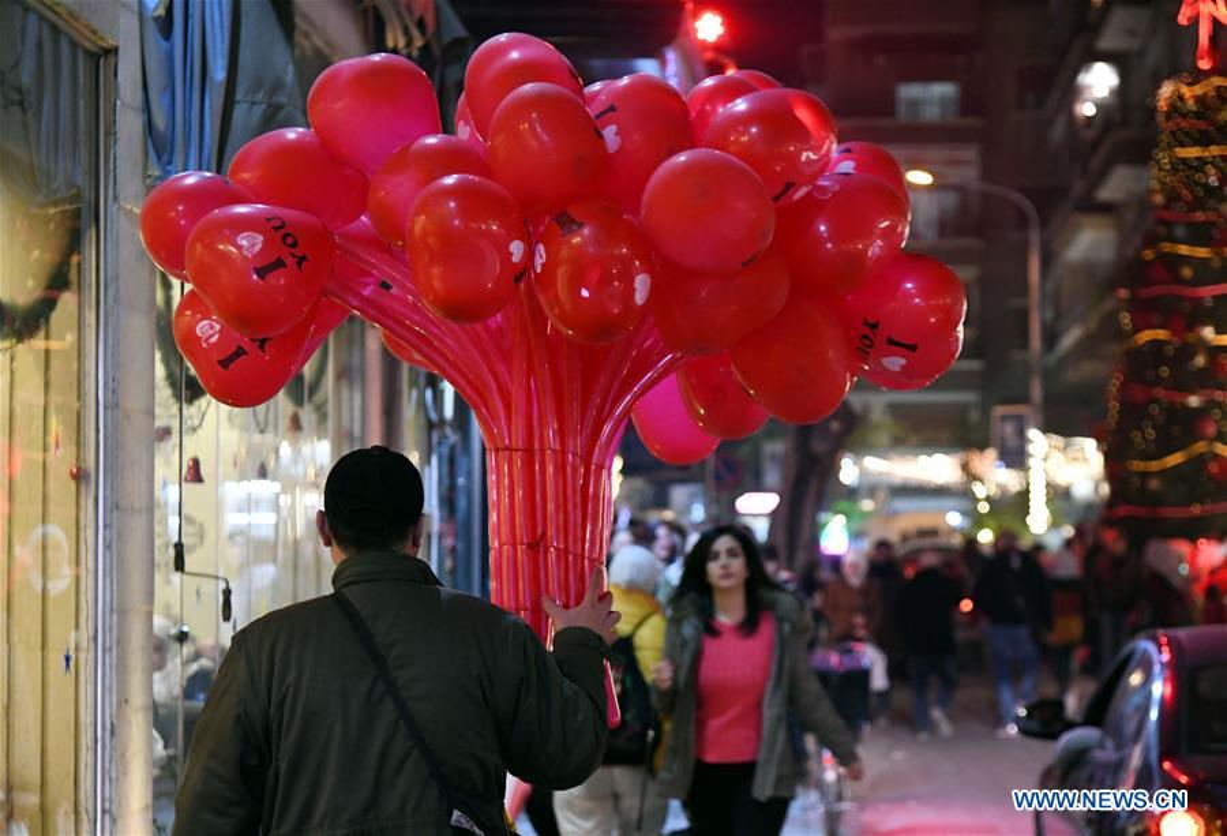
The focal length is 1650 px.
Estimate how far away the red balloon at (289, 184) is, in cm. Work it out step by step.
Edges: (250, 140), (348, 226)
Actual span: about 35.4 cm
Span in pixels = sqrt((348 - 250)^2 + (226 - 140)^2) = 130 px
Distance from the camera = focal length * actual span / span in pixels = 1650 * 35.4 / 130 = 449.3 cm
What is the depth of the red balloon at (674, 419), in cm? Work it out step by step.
Edges: (647, 391), (696, 463)
Actual span: about 28.9 cm
Span in pixels = sqrt((696 - 647)^2 + (463 - 391)^2) = 87 px
Distance from the camera = focal length * actual span / span in pixels = 1650 * 28.9 / 87 = 548.1 cm
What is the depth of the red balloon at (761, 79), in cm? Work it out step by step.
Edges: (732, 72), (783, 86)
Actual span: about 14.7 cm
Span in pixels = sqrt((783 - 732)^2 + (86 - 72)^2) = 53 px
Distance from the camera = focal length * actual span / span in pixels = 1650 * 14.7 / 53 = 457.6 cm
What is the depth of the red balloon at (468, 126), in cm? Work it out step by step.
Edges: (459, 98), (481, 150)
Actual span: about 16.6 cm
Span in pixels = sqrt((481 - 459)^2 + (150 - 98)^2) = 56 px
Distance from the camera = focal length * actual span / span in pixels = 1650 * 16.6 / 56 = 489.1 cm
